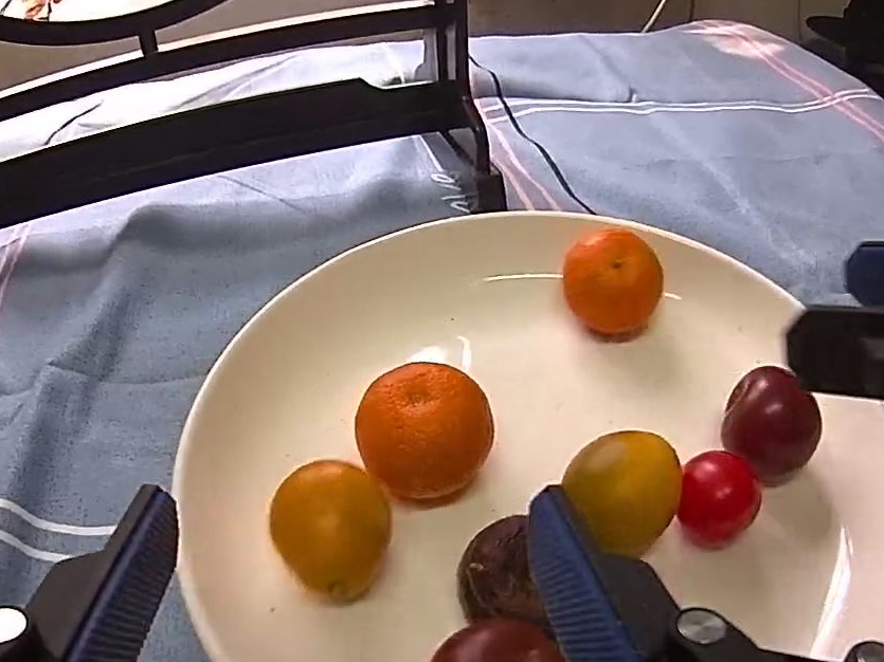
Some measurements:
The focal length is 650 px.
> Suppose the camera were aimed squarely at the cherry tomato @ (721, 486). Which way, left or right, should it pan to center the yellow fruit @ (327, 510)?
left
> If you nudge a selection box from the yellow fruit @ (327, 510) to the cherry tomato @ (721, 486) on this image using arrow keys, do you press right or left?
right
